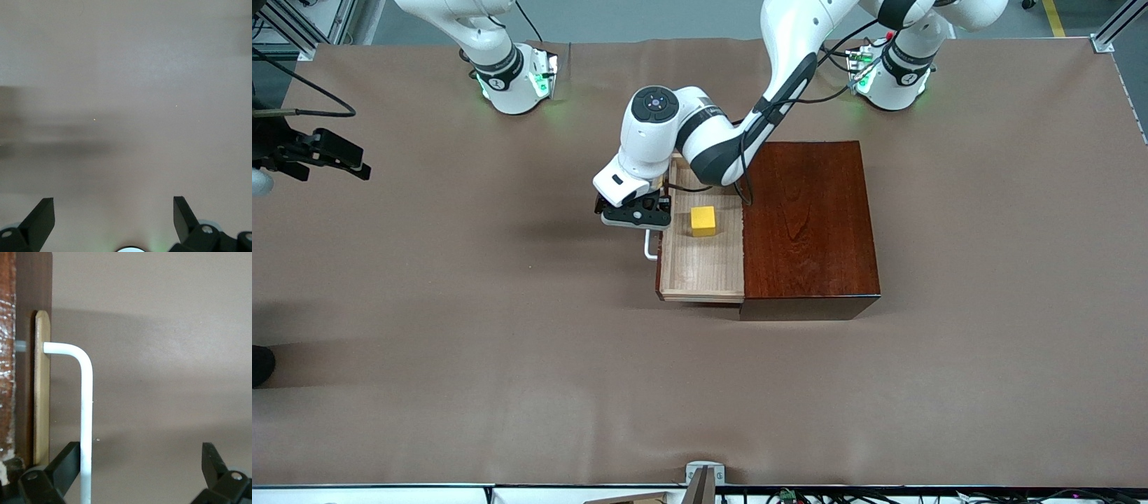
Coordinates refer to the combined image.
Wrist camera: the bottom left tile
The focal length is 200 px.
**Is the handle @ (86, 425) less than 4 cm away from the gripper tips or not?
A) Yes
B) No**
B)

